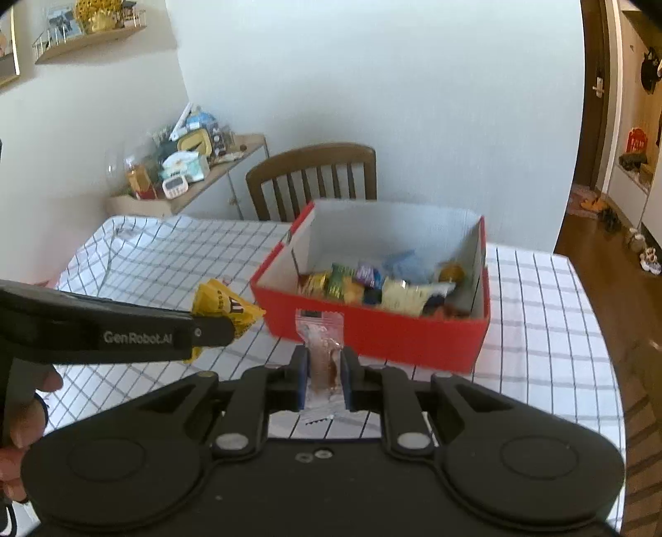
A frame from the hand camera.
As for point (210, 209) and point (249, 333), the farther away is point (210, 209).
Depth comparison of point (308, 47) and point (399, 157): the farther is point (399, 157).
Point (116, 250) sits 68.8 cm from the camera.
From the look of it, point (353, 330) is 34.7 cm from the camera.
From the lens, point (159, 256) is about 66.0 cm away.
